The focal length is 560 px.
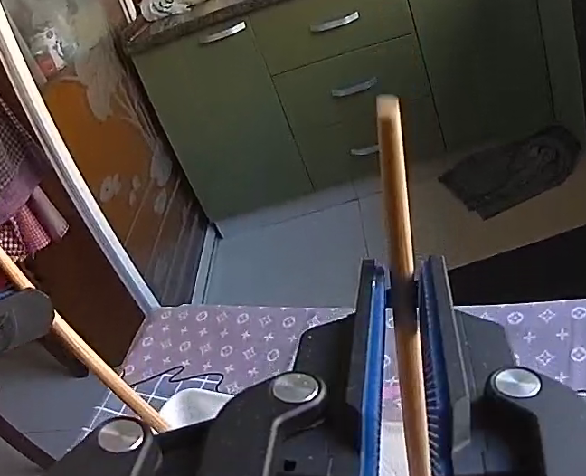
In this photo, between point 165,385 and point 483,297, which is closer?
point 165,385

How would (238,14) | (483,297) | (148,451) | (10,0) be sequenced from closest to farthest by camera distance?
(148,451), (10,0), (483,297), (238,14)

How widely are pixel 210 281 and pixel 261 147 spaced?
19.15 inches

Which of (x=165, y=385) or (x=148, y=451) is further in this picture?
(x=165, y=385)

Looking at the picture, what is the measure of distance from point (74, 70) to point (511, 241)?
1299mm

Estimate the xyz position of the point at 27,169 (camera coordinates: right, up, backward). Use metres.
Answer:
(-0.649, 0.138, -1.240)

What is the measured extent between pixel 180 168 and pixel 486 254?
107.5 cm

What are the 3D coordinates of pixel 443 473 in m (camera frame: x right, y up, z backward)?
(0.020, -0.034, -0.072)

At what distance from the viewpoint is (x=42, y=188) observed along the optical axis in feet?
4.245

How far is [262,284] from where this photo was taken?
1781 millimetres

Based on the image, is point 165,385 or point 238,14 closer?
point 165,385

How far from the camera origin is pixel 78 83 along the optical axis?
136.4 centimetres

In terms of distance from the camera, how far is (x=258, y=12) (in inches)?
60.90

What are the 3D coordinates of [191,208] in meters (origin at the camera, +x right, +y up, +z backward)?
(-0.359, 0.096, -1.945)

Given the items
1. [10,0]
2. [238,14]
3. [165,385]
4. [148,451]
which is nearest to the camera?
[148,451]

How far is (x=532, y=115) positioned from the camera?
173.8 cm

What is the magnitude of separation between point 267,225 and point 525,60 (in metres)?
1.069

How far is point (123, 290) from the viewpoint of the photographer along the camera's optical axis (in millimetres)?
1455

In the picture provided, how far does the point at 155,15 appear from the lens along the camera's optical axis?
1751 mm

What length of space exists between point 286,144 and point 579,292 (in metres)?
1.027

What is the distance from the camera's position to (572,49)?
134.3 cm

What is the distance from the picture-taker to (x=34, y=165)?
124.1cm

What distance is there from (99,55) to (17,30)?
15.31 inches
